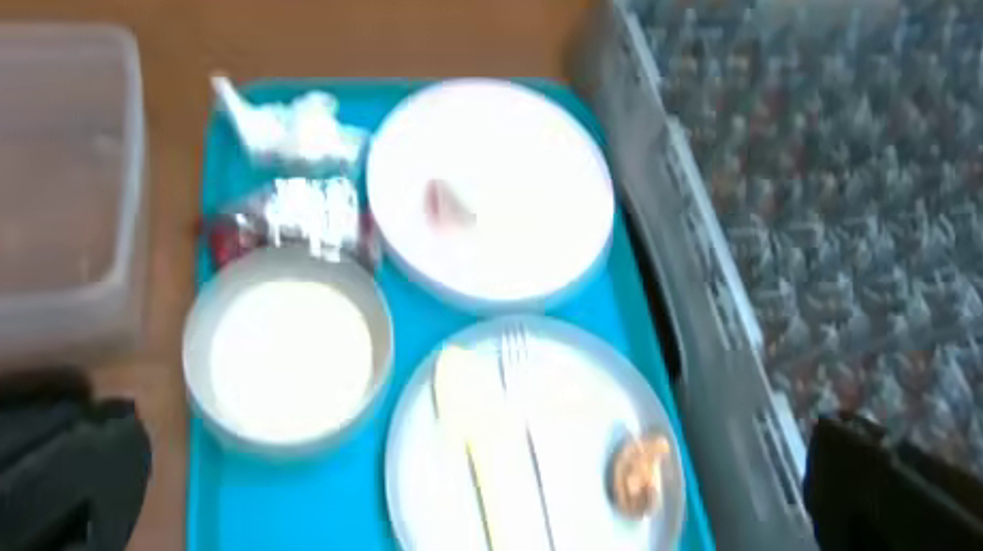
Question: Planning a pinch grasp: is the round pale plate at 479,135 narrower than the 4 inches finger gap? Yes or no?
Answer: No

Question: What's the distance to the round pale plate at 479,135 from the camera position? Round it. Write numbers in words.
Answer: Twenty-two inches

